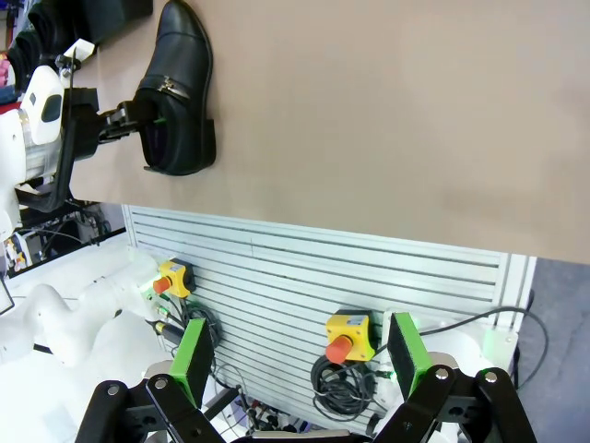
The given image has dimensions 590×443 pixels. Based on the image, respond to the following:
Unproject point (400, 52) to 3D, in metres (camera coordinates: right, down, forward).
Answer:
(0.109, -0.181, 0.304)

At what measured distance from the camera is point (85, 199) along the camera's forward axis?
0.795 metres

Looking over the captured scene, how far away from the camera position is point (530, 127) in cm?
25.9

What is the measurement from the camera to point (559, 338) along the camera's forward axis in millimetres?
1014

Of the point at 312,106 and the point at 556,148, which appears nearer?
the point at 556,148

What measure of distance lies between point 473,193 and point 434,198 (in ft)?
0.143

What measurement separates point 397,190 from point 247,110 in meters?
0.223

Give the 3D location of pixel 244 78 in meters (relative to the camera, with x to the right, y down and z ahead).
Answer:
(-0.067, -0.197, 0.414)

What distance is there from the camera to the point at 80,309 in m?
0.701

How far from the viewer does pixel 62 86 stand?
0.271 m

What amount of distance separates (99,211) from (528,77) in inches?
134.33

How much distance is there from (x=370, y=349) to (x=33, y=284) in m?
1.067

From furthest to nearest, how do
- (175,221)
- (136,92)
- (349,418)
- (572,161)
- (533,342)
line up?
(533,342)
(175,221)
(349,418)
(136,92)
(572,161)

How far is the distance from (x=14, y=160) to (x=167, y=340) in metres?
0.870

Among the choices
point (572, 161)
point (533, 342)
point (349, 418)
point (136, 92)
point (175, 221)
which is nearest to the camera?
point (572, 161)

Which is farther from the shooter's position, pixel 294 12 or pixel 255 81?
pixel 255 81

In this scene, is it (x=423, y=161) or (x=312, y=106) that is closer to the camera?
(x=423, y=161)

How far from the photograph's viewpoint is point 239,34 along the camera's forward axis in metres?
0.394

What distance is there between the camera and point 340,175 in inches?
15.33

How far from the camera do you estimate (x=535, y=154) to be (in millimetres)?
265

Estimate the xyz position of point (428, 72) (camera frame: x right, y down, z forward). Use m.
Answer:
(0.135, -0.157, 0.297)

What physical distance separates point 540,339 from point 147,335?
5.224 feet

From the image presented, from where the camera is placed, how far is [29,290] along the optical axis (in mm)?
849
